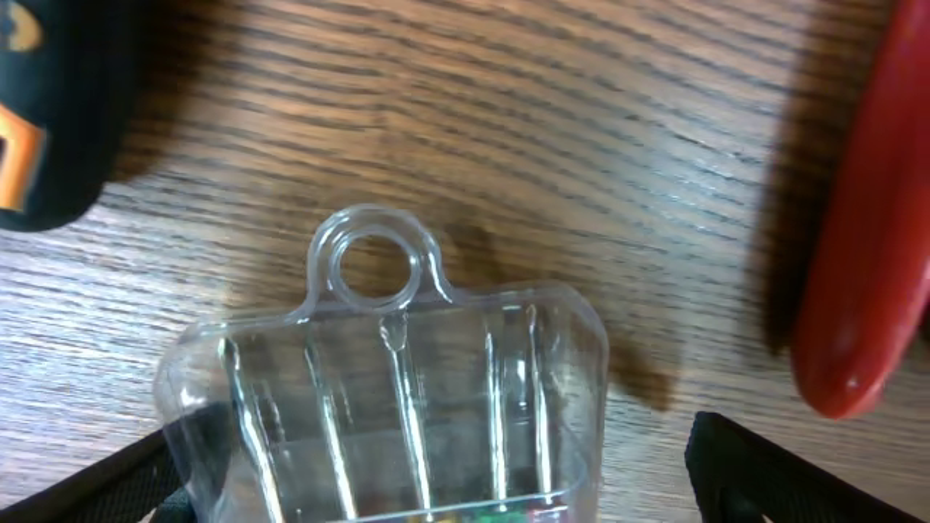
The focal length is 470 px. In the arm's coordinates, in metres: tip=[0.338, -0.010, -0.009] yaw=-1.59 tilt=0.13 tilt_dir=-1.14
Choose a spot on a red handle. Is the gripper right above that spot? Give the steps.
Red handle: pixel (872, 218)
Going straight down, the gripper lands at: (459, 432)
Offset right in the picture ~ 0.066 m
Offset up in the picture ~ 0.045 m
Picture right, in the arm's axes = (cos(yaw), sin(yaw)) = (cos(-1.59), sin(-1.59)) = (-0.019, -1.000)
Picture up, in the arm's axes = (-sin(yaw), cos(yaw)) = (1.000, -0.019)
Move = offset right * picture right + offset up * picture up = 0.066 * (-0.019, -1.000) + 0.045 * (1.000, -0.019) = (0.044, -0.067) m
Goal = tip + move = (0.338, -0.010) + (0.044, -0.067) = (0.382, -0.077) m
Distance to move = sqrt(0.044**2 + (-0.067)**2) = 0.080 m
Lined up (within 0.02 m)? 0.080 >= 0.02, so no
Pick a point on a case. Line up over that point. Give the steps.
Case: pixel (393, 378)
Going straight down, the gripper lands at: (459, 432)
Offset right in the picture ~ -0.012 m
Offset up in the picture ~ 0.013 m
Picture right, in the arm's axes = (cos(yaw), sin(yaw)) = (cos(-1.59), sin(-1.59)) = (-0.019, -1.000)
Picture up, in the arm's axes = (-sin(yaw), cos(yaw)) = (1.000, -0.019)
Move = offset right * picture right + offset up * picture up = -0.012 * (-0.019, -1.000) + 0.013 * (1.000, -0.019) = (0.013, 0.012) m
Goal = tip + move = (0.338, -0.010) + (0.013, 0.012) = (0.351, 0.002) m
Distance to move = sqrt(0.013**2 + 0.012**2) = 0.018 m
Lined up to begin with (within 0.02 m)? 0.018 < 0.02, so yes
